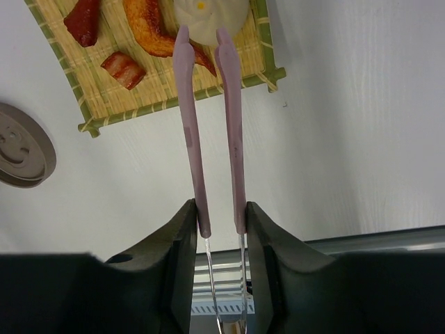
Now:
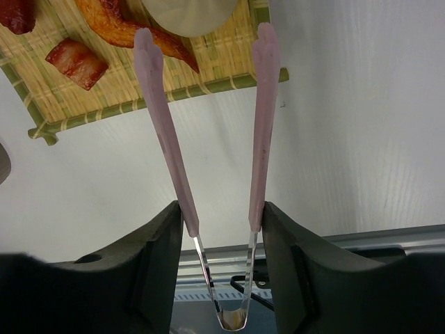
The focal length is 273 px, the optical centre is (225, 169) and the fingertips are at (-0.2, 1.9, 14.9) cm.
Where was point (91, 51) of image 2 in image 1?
[134, 61]
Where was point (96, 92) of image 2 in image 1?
[134, 95]
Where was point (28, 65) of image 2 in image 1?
[86, 73]
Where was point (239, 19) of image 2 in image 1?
[247, 33]
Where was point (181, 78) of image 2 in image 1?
[202, 81]
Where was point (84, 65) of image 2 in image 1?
[129, 69]
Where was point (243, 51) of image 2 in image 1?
[251, 57]
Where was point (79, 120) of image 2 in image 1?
[119, 117]
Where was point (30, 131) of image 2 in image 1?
[79, 125]
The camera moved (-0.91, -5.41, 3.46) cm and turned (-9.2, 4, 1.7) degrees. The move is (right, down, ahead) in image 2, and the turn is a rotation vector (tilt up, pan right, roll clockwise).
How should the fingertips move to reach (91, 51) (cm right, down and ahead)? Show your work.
Same point in image 1: (134, 61)
Lens distortion: small
Corrected for the turn = (134, 61) rotated by (9.2, -4, -1.7) degrees = (99, 6)
Parallax in y = 6 - 51 = -45 px
Pixels from centre = 6 - 169 = -163 px
Depth = (focal length * move down - pixels from centre * move ahead) / parallax = (273 * (-5.41) - (-163) * 3.46) / (-45) = (-1476.93 - (-563.98)) / (-45) = -912.95 / (-45) = 20.3 cm
Right of the camera = (x - centre x) * depth / focal length = (91 - 225) * 20.3 / 273 = -10.0 cm
Down from the camera = (y - centre y) * depth / focal length = (51 - 169) * 20.3 / 273 = -8.8 cm
From the fingertips = (right, down, depth) - fingertips = (-10.0, -8.8, 20.3) - (-0.2, 1.9, 14.9) = (-9.8, -10.7, 5.4) cm
Between the fingers? no
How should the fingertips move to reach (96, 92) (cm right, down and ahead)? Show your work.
Same point in image 1: (134, 95)
Lens distortion: small
Corrected for the turn = (134, 95) rotated by (9.2, -4, -1.7) degrees = (103, 46)
Parallax in y = 46 - 92 = -46 px
Pixels from centre = 46 - 169 = -123 px
Depth = (focal length * move down - pixels from centre * move ahead) / parallax = (273 * (-5.41) - (-123) * 3.46) / (-46) = (-1476.93 - (-425.58)) / (-46) = -1051.35 / (-46) = 22.9 cm
Right of the camera = (x - centre x) * depth / focal length = (96 - 225) * 22.9 / 273 = -10.8 cm
Down from the camera = (y - centre y) * depth / focal length = (92 - 169) * 22.9 / 273 = -6.5 cm
From the fingertips = (right, down, depth) - fingertips = (-10.8, -6.5, 22.9) - (-0.2, 1.9, 14.9) = (-10.6, -8.4, 8.0) cm
Between the fingers? no
